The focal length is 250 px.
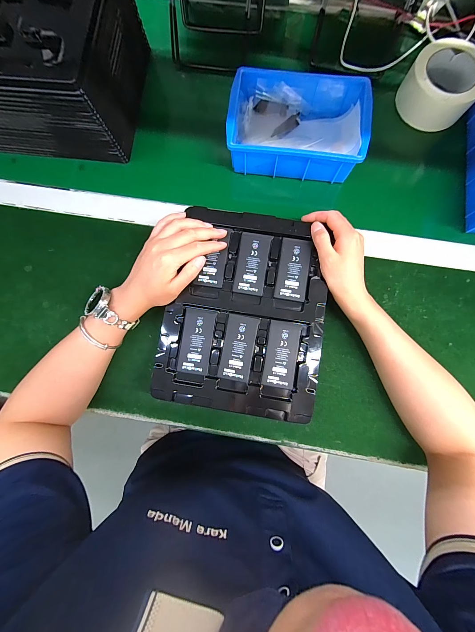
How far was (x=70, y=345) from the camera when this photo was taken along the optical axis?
0.337 m

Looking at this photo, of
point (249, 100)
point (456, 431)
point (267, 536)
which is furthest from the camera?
point (249, 100)

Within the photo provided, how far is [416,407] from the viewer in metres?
0.310

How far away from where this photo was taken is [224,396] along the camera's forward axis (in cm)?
33.3

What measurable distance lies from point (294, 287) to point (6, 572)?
0.356 meters

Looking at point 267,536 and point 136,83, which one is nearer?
point 267,536

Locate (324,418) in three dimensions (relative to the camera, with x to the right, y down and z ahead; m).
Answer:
(0.127, 0.148, 0.364)

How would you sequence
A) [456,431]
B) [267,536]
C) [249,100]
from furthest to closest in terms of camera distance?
[249,100]
[456,431]
[267,536]

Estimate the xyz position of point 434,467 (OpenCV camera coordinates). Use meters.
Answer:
(0.242, 0.185, 0.306)

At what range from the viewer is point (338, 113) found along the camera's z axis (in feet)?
1.317

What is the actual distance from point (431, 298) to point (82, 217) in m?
0.570

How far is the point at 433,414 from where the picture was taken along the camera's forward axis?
301 mm

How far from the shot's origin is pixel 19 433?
0.299m

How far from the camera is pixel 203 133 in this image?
0.598 m

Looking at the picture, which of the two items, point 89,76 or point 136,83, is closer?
point 89,76

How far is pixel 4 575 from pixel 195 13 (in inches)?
31.24

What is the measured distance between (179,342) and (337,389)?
0.784 ft

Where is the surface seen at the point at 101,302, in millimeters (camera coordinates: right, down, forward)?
(-178, -18, 329)

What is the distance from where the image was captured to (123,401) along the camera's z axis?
0.377m

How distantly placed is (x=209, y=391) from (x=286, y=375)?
0.344 ft

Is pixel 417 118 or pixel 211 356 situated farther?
pixel 417 118

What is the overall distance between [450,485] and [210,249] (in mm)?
397

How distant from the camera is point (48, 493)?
232mm
